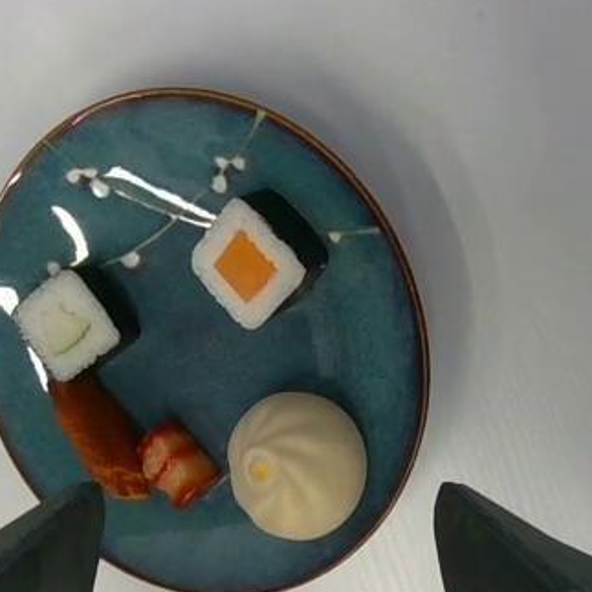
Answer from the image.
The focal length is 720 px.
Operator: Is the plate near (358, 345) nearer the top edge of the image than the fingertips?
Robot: yep
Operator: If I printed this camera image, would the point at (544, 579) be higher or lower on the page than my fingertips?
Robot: lower
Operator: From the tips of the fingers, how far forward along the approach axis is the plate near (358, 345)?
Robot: approximately 11.6 cm
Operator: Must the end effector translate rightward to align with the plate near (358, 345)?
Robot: yep
